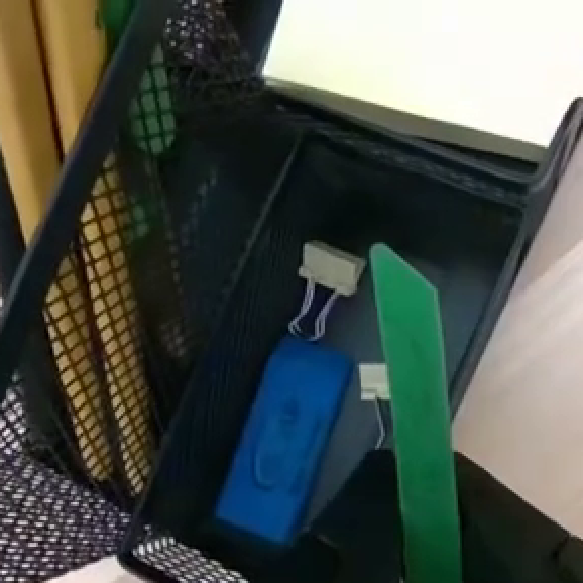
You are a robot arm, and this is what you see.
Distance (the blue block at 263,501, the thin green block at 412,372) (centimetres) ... 9.3
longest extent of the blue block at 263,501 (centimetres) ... 5.0
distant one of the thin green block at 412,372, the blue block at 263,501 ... blue block
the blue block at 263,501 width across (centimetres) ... 2.1
